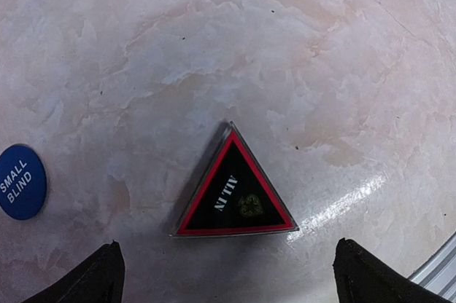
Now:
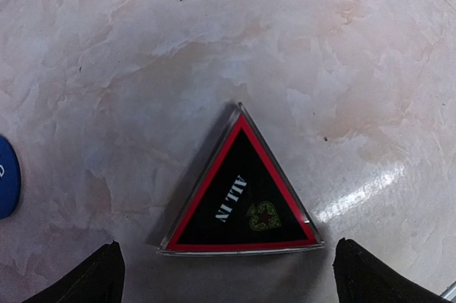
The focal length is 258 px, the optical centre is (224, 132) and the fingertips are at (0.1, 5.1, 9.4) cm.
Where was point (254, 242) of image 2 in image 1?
[244, 226]
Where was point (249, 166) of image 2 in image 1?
[239, 168]
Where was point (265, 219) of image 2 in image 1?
[252, 208]
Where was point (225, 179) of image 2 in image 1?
[221, 179]
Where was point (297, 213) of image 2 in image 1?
[276, 204]
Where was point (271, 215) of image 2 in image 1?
[256, 205]
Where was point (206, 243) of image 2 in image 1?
[208, 227]
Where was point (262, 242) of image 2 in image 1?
[250, 226]
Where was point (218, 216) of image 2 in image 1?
[216, 207]
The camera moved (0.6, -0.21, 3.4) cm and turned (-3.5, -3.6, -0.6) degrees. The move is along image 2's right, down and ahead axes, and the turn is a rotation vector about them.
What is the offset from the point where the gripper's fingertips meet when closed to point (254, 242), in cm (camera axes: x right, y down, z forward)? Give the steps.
Same point in image 1: (244, 226)
Lens distortion: small
Without the rotation = (244, 226) rotated by (3.5, 3.6, 0.6) degrees = (259, 209)
Disparity in y = 209 - 242 = -33 px
Pixels from centre = 209 - 132 = 77 px
Depth = (focal length * move down - pixels from centre * move ahead) / disparity = (258 * (-0.21) - 77 * 3.4) / (-33) = (-54.18 - 261.8) / (-33) = -315.98 / (-33) = 9.6 cm
Right of the camera: about 1.2 cm
Down from the camera: about 4.4 cm
From the fingertips = (right, down, depth) - fingertips = (1.2, 4.4, 9.6) - (0.1, 5.1, 9.4) = (1.1, -0.7, 0.2) cm
Between the fingers? yes
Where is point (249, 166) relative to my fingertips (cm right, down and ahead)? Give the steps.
Same point in image 1: (239, 168)
Lens distortion: too large to triangulate
Depth by eye: about 9.8 cm
Right of the camera = (x - centre x) * depth / focal length = (249 - 224) * 9.8 / 258 = 0.9 cm
Down from the camera = (y - centre y) * depth / focal length = (166 - 132) * 9.8 / 258 = 1.3 cm
From the fingertips = (right, down, depth) - fingertips = (0.9, 1.3, 9.8) - (0.1, 5.1, 9.4) = (0.8, -3.8, 0.4) cm
Between the fingers? no
